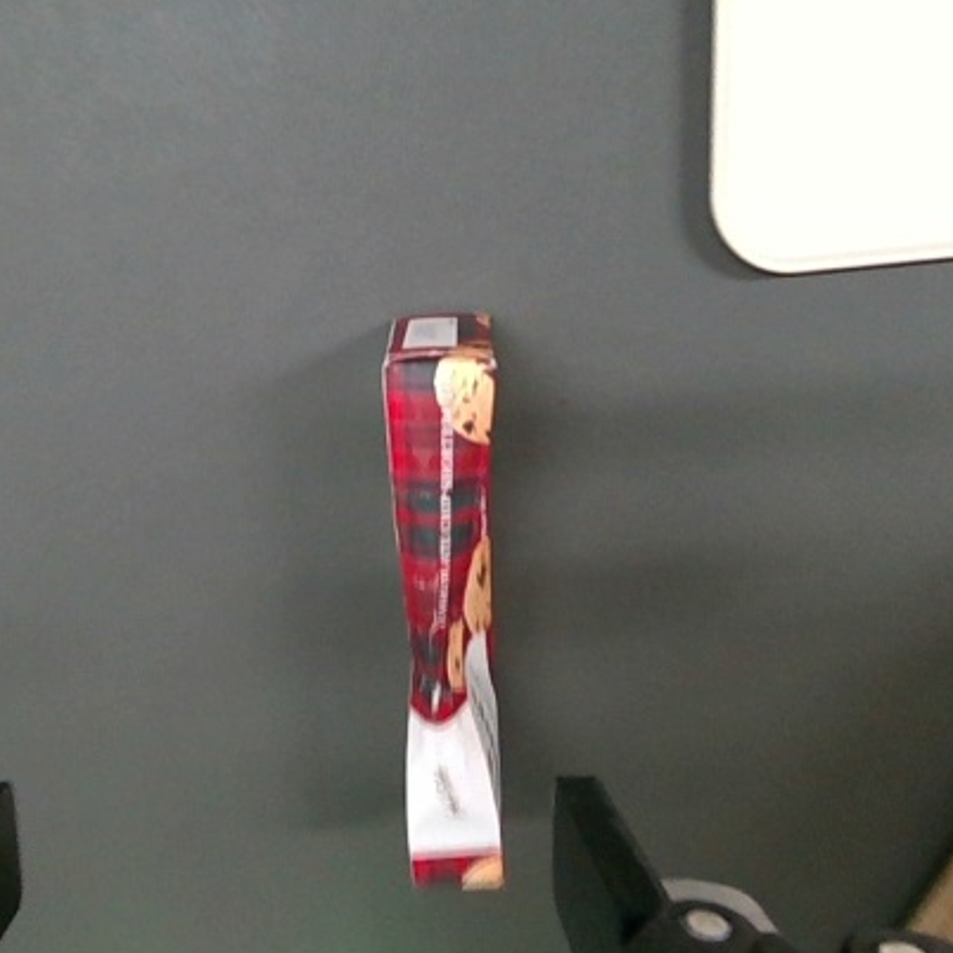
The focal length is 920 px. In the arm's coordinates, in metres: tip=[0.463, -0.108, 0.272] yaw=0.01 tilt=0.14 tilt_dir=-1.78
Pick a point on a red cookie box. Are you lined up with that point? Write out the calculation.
Red cookie box: pixel (449, 598)
Where the gripper would land: (332, 427)
Gap right in the picture ≈ 0.046 m
Gap up in the picture ≈ -0.043 m
Picture right, in the arm's axes = (cos(yaw), sin(yaw)) = (cos(0.01), sin(0.01)) = (1.000, 0.010)
Picture up, in the arm's axes = (-sin(yaw), cos(yaw)) = (-0.010, 1.000)
Move = gap right * picture right + gap up * picture up = 0.046 * (1.000, 0.010) + (-0.043) * (-0.010, 1.000) = (0.046, -0.043) m
New position = tip + move = (0.463, -0.108) + (0.046, -0.043) = (0.509, -0.151) m
Length of the move = sqrt(0.046^2 + (-0.043)^2) = 0.063 m
Lined up (within 0.02 m)? 0.063 >= 0.02, so no
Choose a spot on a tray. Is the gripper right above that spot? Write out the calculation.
Tray: pixel (909, 96)
Where the gripper would land: (332, 427)
Gap right in the picture ≈ 0.232 m
Gap up in the picture ≈ 0.136 m
Picture right, in the arm's axes = (cos(yaw), sin(yaw)) = (cos(0.01), sin(0.01)) = (1.000, 0.010)
Picture up, in the arm's axes = (-sin(yaw), cos(yaw)) = (-0.010, 1.000)
Move = gap right * picture right + gap up * picture up = 0.232 * (1.000, 0.010) + 0.136 * (-0.010, 1.000) = (0.231, 0.138) m
New position = tip + move = (0.463, -0.108) + (0.231, 0.138) = (0.694, 0.030) m
Length of the move = sqrt(0.231^2 + 0.138^2) = 0.269 m
Lined up (within 0.02 m)? 0.269 >= 0.02, so no
